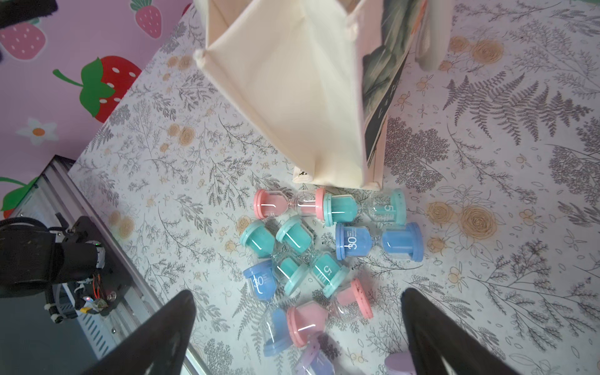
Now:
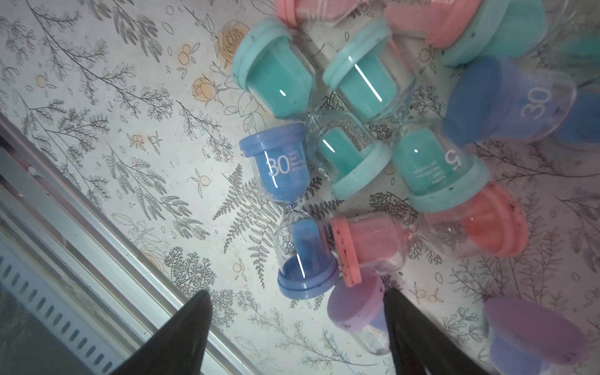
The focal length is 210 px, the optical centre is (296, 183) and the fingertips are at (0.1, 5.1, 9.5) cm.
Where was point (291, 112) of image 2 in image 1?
[265, 255]
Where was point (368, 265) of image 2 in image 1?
[302, 331]
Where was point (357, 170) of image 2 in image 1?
[291, 278]
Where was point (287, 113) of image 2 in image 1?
[263, 255]
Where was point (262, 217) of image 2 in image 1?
[258, 312]
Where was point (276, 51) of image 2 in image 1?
[257, 232]
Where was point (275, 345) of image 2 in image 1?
out of view
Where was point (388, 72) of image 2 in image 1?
[306, 231]
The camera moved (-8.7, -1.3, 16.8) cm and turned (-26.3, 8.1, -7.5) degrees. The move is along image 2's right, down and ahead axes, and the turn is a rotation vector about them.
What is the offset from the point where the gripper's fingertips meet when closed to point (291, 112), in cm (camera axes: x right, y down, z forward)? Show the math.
Match in image 1: (265, 255)
Lens distortion: small
Corrected for the turn = (265, 255) rotated by (26.3, -8.1, 7.5) degrees = (233, 150)
Parallax in x = 233 - 291 = -58 px
Pixels from centre = 233 - 296 = -63 px
Depth = (focal length · move right - pixels from centre · move ahead) / parallax = (210 · (-8.7) - (-63) · 16.8) / (-58) = (-1827 - (-1058.4)) / (-58) = -768.6 / (-58) = 13.3 cm
Right of the camera ≈ -0.3 cm
Down from the camera ≈ -4.2 cm
Offset = (right, down, depth) - fingertips = (-0.3, -4.2, 13.3) - (0.1, 5.1, 9.5) = (-0.4, -9.3, 3.8) cm
Would closing now pinch that exact spot? no
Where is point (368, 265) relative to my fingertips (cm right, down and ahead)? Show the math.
Match in image 1: (302, 331)
Lens distortion: small
Corrected for the turn = (302, 331) rotated by (26.3, -8.1, 7.5) degrees = (263, 215)
Parallax in x = 263 - 368 = -105 px
Pixels from centre = 263 - 296 = -33 px
Depth = (focal length · move right - pixels from centre · move ahead) / parallax = (210 · (-8.7) - (-33) · 16.8) / (-105) = (-1827 - (-554.4)) / (-105) = -1272.6 / (-105) = 12.1 cm
Right of the camera ≈ 4.2 cm
Down from the camera ≈ 4.4 cm
Offset = (right, down, depth) - fingertips = (4.2, 4.4, 12.1) - (0.1, 5.1, 9.5) = (4.1, -0.7, 2.6) cm
Would closing now pinch that exact spot? no
